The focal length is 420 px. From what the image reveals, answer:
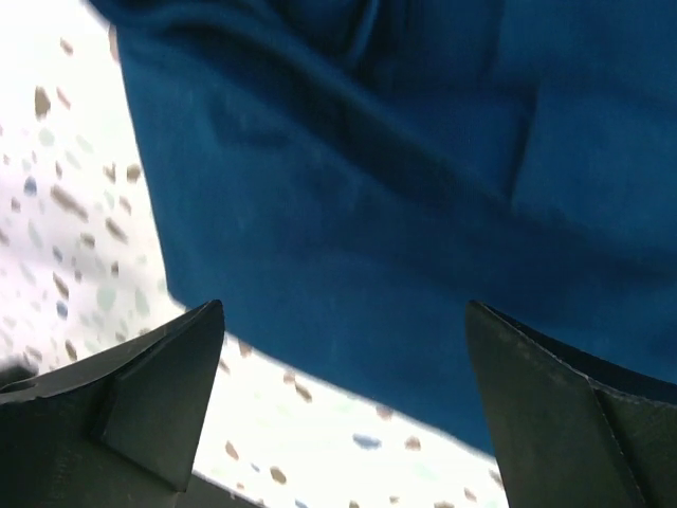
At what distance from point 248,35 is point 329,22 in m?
0.028

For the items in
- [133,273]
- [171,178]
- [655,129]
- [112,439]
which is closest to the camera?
[112,439]

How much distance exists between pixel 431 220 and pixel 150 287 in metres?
0.193

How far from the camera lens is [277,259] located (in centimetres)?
19.2

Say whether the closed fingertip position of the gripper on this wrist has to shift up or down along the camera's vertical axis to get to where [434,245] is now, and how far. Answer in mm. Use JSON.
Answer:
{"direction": "up", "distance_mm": 24}

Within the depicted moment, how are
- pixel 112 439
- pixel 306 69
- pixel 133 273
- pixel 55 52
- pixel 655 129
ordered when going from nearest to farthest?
pixel 112 439 → pixel 655 129 → pixel 306 69 → pixel 55 52 → pixel 133 273

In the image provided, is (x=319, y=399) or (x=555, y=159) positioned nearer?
(x=555, y=159)

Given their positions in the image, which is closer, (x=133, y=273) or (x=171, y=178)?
(x=171, y=178)

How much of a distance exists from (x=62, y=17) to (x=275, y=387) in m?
0.226

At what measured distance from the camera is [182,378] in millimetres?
112

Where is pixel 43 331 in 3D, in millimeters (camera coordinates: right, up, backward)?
(-258, -61, -350)

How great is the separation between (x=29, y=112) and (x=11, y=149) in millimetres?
39

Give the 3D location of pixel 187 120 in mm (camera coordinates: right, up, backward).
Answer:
(-61, 54, -159)

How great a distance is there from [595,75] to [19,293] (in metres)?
0.412

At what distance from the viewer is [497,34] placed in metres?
0.123

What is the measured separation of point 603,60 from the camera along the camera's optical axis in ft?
0.378

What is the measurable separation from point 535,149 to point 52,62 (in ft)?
0.786

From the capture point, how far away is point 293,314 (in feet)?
0.676

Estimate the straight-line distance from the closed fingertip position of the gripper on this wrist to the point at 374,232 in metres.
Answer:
0.037

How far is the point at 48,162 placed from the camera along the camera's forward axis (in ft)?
0.822

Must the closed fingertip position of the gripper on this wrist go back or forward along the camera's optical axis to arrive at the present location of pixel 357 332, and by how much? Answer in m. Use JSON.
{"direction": "forward", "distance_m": 0.047}

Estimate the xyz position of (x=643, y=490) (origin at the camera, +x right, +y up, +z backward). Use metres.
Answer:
(0.046, -0.036, -0.064)

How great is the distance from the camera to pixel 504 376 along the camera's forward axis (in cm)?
11.3

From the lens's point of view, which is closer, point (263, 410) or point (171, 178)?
point (171, 178)

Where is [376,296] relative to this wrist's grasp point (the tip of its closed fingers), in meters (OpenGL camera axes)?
(0.014, 0.002, -0.035)

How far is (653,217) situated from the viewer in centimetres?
12.1

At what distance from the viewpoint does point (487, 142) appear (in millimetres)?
131
